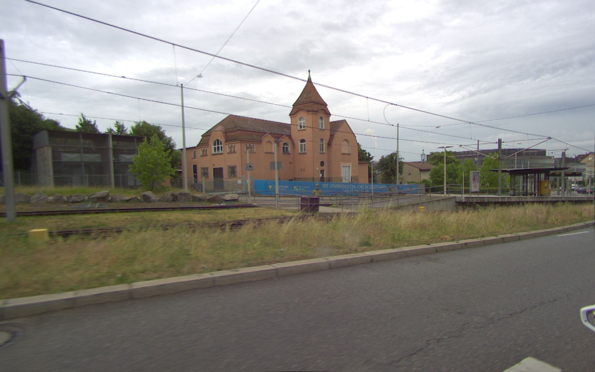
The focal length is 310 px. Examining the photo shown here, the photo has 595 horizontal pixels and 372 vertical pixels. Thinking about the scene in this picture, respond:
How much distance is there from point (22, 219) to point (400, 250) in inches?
535

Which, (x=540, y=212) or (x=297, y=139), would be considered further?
(x=297, y=139)

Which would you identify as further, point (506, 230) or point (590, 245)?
point (506, 230)

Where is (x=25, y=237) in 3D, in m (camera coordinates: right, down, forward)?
(-5.74, 1.00, 6.37)

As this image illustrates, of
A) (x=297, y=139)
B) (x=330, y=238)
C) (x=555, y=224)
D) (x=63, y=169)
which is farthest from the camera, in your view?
(x=297, y=139)

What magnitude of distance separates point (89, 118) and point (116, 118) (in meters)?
4.23

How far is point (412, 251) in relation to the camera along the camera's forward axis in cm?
715

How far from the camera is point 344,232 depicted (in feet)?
27.2

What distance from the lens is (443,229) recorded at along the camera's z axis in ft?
32.2

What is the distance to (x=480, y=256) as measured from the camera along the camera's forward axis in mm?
7199

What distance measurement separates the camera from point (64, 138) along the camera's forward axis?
138 ft

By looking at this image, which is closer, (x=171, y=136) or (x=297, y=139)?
(x=297, y=139)

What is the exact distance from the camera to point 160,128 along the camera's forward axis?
55603mm

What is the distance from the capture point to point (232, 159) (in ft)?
146

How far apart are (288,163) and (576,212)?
3886 centimetres

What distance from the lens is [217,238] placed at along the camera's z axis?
8.13 metres

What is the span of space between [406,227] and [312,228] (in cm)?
369

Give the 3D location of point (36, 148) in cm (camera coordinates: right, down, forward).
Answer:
(-3322, -484, 3852)

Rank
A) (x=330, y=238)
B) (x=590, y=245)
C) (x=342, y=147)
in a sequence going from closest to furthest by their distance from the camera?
(x=330, y=238)
(x=590, y=245)
(x=342, y=147)

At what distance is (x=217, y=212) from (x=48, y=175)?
3274 centimetres

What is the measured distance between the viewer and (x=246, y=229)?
8.97 metres

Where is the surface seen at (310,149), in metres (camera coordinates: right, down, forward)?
(1.67, -6.16, 50.27)

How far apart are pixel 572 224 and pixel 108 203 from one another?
23.9 m
